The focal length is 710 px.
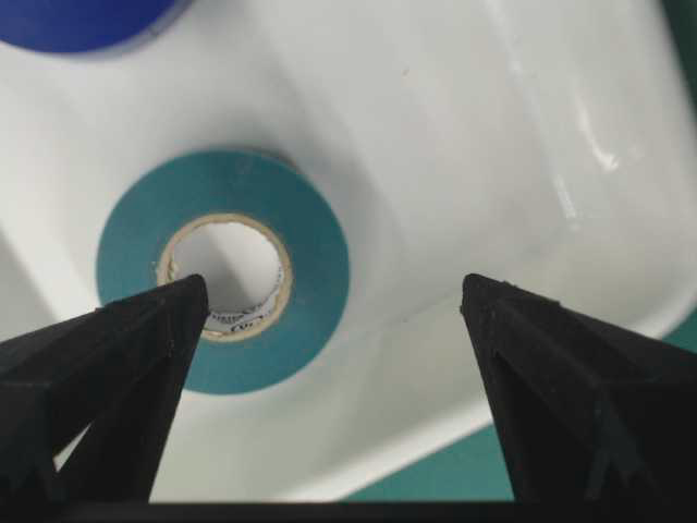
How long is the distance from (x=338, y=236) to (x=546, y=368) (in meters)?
0.10

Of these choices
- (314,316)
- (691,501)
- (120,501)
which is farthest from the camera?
(314,316)

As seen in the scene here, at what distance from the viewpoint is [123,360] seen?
11.4cm

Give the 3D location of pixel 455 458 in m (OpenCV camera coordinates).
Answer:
(0.039, 0.064, 0.244)

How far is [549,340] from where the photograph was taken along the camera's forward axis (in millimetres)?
108

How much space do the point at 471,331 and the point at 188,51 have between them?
4.52 inches

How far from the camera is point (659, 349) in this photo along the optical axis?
102 millimetres

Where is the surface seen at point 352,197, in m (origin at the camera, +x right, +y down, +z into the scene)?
(0.003, -0.023, 0.218)

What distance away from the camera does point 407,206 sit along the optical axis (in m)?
0.22

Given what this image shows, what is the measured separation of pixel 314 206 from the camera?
198mm

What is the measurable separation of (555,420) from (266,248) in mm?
109

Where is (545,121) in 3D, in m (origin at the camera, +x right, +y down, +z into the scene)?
(0.061, -0.046, 0.215)

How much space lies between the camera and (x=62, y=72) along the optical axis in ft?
0.66

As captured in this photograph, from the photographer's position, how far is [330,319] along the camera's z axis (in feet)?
0.68

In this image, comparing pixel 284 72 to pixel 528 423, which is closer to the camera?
pixel 528 423

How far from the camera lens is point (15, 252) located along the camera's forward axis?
0.21 metres

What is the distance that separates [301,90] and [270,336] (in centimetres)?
7.2

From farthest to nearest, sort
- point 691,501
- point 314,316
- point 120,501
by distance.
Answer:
point 314,316, point 120,501, point 691,501

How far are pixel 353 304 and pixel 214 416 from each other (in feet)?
0.19

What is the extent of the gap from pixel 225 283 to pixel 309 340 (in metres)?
0.03

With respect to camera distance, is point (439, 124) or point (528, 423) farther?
point (439, 124)

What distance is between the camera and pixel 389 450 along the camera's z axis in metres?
0.20

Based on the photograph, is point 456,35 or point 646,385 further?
point 456,35
